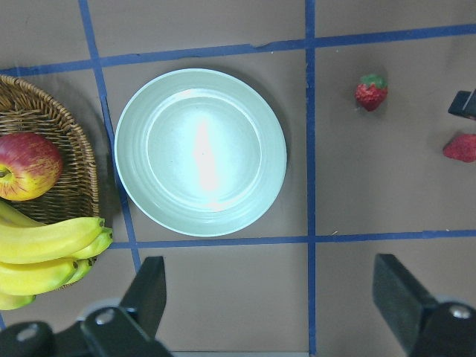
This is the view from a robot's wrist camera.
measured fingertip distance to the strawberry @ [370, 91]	26.5 centimetres
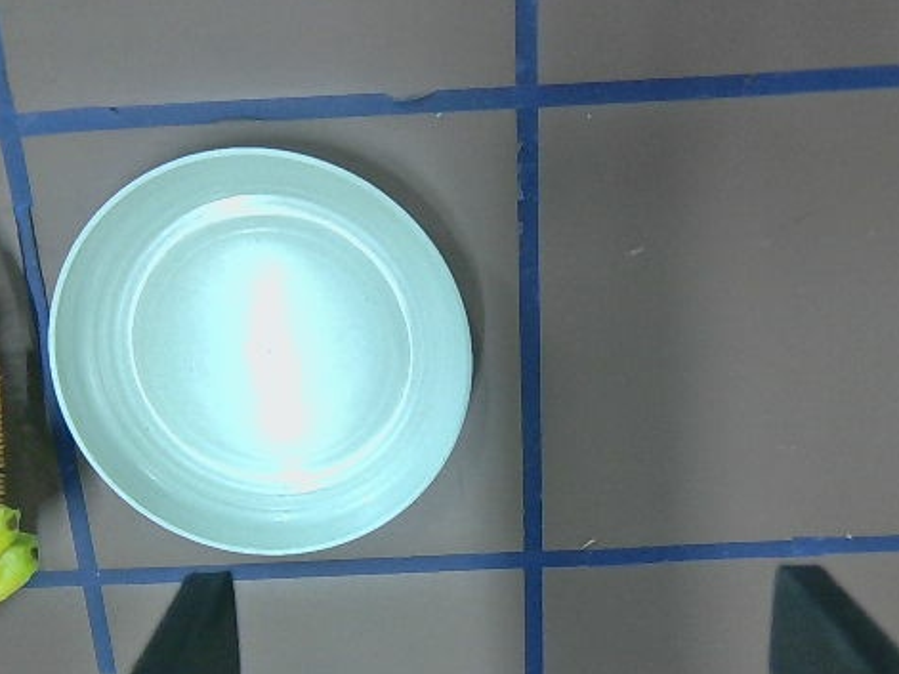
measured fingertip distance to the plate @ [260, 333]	29.1 centimetres
